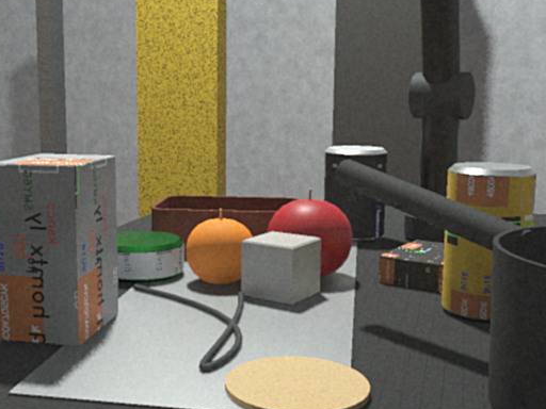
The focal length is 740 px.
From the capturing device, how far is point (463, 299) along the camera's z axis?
1.962ft

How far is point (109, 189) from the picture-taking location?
1.835ft

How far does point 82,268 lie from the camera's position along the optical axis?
51.4cm

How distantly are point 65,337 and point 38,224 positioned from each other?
0.083 metres

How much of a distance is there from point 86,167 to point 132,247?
0.178 m

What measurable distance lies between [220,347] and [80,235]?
12.6 centimetres

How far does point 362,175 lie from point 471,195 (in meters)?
0.085

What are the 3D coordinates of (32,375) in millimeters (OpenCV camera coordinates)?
(-153, 109, 459)

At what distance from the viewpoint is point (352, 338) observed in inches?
21.78

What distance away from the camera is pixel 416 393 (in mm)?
456

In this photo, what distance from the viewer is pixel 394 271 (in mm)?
703

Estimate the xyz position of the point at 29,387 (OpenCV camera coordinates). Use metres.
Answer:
(-0.149, 0.112, 0.441)

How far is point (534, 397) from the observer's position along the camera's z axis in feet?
1.290

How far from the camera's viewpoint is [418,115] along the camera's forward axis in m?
0.898

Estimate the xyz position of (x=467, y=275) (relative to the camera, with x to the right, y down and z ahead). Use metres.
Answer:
(0.152, 0.056, 0.594)

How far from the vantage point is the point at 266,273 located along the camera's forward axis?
0.633 m
